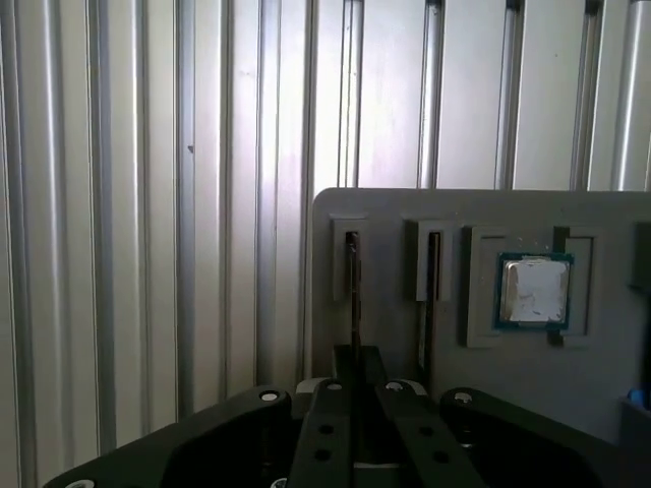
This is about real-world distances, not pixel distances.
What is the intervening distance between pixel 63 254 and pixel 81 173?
4.1 centimetres

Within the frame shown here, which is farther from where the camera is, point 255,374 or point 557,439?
point 255,374

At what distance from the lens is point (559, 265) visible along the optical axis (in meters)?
0.18

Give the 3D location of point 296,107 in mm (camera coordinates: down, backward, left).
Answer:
(-68, -192, 14)

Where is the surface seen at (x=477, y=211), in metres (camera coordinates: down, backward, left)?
(-0.017, -0.189, -0.071)

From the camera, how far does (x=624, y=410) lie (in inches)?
7.93

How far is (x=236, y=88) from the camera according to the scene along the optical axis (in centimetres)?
19.0

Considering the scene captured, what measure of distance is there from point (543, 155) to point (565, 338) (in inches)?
3.52

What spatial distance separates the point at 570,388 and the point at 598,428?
0.03m

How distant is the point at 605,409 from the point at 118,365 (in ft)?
0.81

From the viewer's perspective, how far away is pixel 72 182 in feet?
0.63

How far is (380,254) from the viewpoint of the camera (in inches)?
7.43

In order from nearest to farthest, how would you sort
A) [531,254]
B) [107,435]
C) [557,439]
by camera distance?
[557,439]
[531,254]
[107,435]

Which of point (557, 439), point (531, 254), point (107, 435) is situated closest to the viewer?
point (557, 439)

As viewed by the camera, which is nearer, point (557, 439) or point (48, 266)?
point (557, 439)

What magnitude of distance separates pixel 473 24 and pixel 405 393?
0.576 feet

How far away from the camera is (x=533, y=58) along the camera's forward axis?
0.19 m

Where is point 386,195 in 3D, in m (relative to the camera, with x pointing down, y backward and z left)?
(-0.025, -0.187, -0.028)

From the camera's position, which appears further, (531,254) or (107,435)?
(107,435)

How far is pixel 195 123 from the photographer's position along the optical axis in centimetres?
19.0

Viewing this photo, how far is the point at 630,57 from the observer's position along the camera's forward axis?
0.20 m

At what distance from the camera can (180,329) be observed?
201mm
